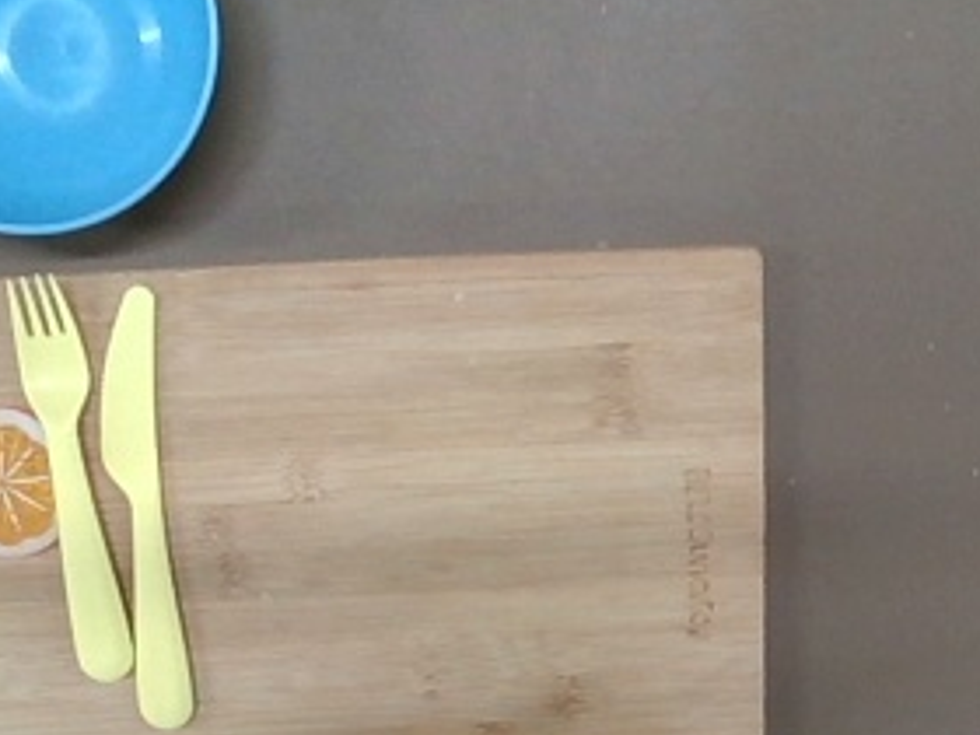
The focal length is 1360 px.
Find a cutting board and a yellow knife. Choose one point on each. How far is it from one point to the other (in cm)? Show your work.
Cutting board: at (463, 484), depth ≈ 52.4 cm
Yellow knife: at (127, 379), depth ≈ 51.1 cm
Offset in the image plane ≈ 13.2 cm
Depth offset = 52.4 - 51.1 = 1.3 cm
Total distance = √(offset in the image plane² + depth offset²) = √(13.2² + 1.3²) = 13.3 cm
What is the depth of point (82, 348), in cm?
50.8
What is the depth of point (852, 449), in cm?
53.8
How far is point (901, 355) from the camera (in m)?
0.53
